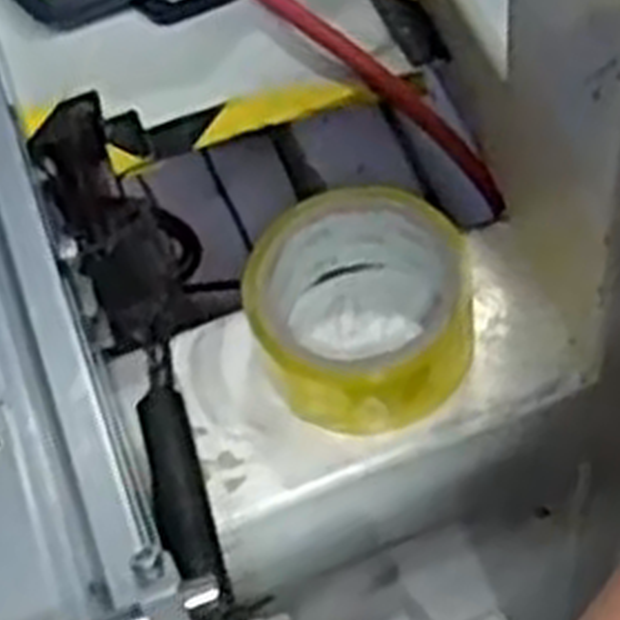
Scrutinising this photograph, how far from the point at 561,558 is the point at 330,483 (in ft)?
0.806

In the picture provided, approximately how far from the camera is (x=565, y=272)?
613mm

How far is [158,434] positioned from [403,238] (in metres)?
0.137

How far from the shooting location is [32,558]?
0.506 meters

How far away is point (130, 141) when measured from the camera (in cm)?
63.9

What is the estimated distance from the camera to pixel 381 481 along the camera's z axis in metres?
0.620

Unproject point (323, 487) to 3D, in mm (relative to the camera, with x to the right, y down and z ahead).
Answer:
(6, 75, 609)

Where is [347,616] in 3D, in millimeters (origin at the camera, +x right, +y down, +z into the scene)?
(22, 172, 809)

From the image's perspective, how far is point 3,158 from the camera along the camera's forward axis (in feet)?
1.959

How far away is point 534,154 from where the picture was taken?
2.020 ft

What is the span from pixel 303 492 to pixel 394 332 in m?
0.082

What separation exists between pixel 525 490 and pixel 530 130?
194mm

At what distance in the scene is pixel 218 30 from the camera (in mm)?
663

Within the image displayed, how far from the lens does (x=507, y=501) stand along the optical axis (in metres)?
0.714

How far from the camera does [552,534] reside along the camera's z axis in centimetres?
76.3

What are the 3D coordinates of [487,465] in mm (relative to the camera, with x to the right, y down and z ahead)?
(83, 72, 659)
